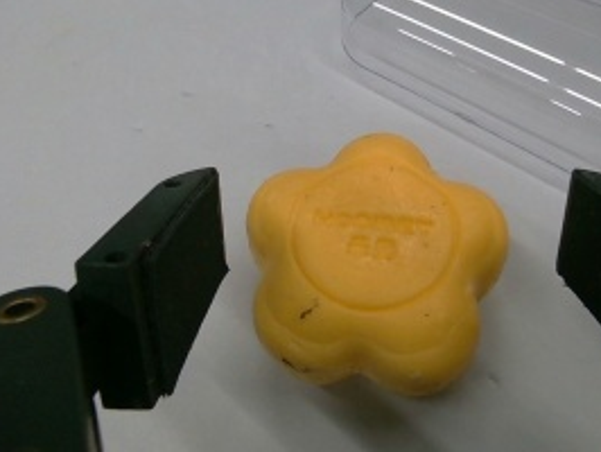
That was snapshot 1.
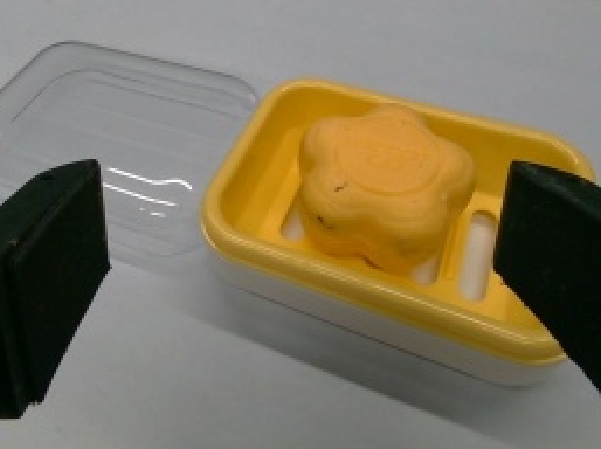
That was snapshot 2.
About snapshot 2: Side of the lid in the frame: left.
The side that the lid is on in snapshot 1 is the right.
